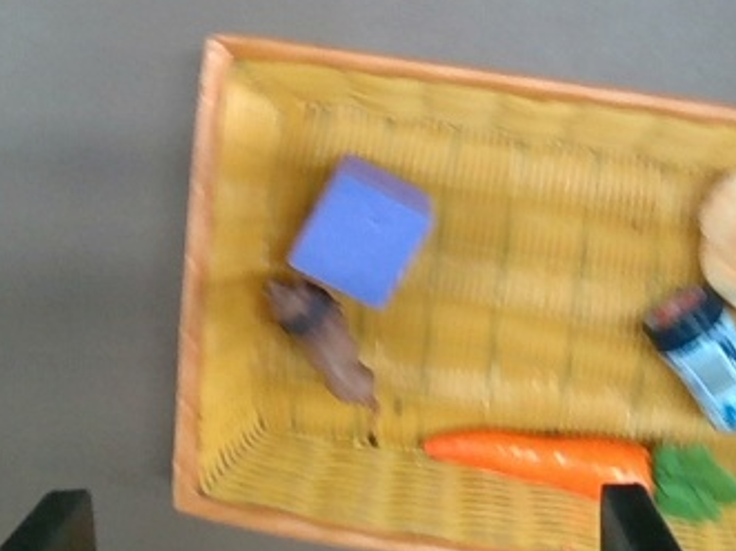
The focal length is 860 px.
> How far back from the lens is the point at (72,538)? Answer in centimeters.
15 cm, roughly.
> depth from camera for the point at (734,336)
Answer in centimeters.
Roughly 51 cm.
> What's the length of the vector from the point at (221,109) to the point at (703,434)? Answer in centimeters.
~36 cm
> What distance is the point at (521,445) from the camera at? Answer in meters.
Looks like 0.55 m.
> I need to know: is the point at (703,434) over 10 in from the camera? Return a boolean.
true
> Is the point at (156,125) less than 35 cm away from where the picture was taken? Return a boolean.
false
